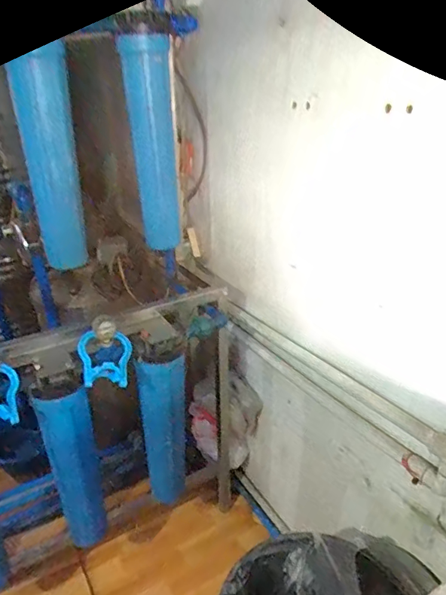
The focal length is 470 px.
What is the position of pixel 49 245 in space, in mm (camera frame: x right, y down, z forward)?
(-479, -144, 1286)

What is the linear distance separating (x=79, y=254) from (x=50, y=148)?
351mm

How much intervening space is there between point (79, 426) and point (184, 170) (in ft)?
2.806

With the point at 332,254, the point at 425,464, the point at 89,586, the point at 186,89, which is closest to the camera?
the point at 425,464

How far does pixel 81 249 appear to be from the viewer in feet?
4.529

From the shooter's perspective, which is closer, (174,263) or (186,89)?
(186,89)

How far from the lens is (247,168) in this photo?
1.315m

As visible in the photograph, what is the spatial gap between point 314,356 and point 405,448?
341mm

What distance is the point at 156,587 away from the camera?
5.013ft

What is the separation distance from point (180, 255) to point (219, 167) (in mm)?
343

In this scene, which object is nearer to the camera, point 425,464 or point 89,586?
point 425,464

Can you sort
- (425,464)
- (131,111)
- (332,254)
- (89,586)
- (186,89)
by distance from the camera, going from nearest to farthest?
1. (425,464)
2. (332,254)
3. (131,111)
4. (186,89)
5. (89,586)

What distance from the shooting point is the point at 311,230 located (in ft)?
3.740

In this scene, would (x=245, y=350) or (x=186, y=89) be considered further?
(x=245, y=350)

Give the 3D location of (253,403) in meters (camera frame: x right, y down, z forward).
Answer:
(0.109, 0.372, 1.645)

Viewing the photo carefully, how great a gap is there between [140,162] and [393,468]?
1.000 meters

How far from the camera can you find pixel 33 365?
3.643 ft

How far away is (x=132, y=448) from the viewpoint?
6.066 ft

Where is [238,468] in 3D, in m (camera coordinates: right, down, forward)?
(0.062, 0.666, 1.822)

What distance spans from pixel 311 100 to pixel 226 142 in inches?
16.33

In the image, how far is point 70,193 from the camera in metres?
1.235

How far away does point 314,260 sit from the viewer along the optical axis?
1166 millimetres

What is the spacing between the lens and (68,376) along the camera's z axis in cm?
108.4
